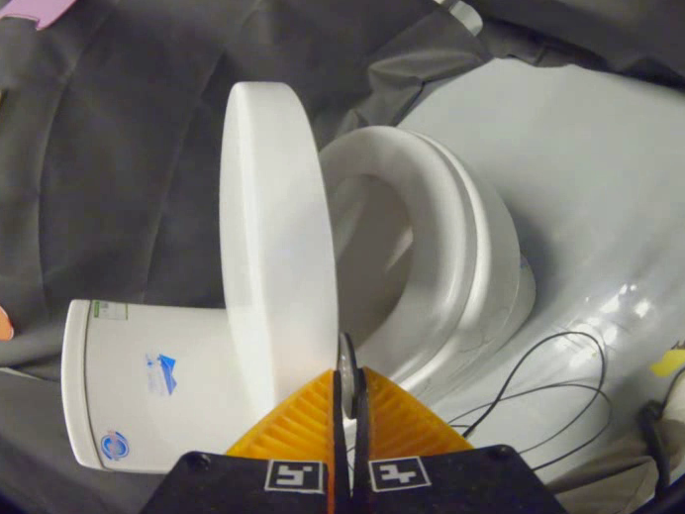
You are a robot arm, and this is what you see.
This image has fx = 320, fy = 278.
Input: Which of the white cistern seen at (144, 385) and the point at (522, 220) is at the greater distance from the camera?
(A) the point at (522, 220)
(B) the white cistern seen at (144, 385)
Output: A
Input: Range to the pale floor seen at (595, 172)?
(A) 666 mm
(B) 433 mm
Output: B
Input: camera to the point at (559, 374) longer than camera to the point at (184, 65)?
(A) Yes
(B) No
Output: B
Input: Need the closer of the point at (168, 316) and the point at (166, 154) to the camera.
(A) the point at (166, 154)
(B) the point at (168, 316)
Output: B
